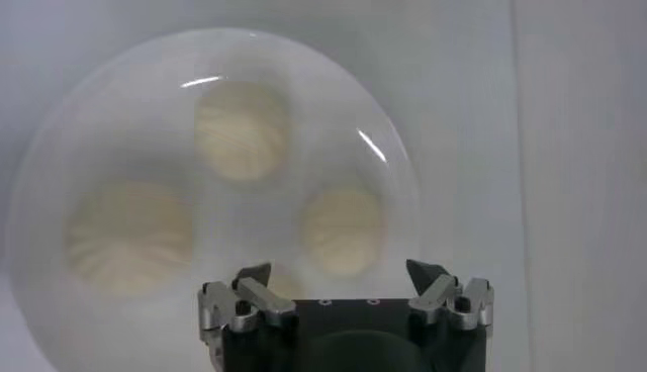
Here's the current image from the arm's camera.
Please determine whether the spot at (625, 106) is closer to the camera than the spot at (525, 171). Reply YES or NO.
NO
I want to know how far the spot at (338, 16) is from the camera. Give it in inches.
Close to 12.8 inches.
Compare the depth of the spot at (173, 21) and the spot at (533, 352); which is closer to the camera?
Should be the spot at (173, 21).
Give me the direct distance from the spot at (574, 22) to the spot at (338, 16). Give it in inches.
Close to 13.7 inches.
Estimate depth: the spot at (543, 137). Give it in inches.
Estimated at 16.2 inches.
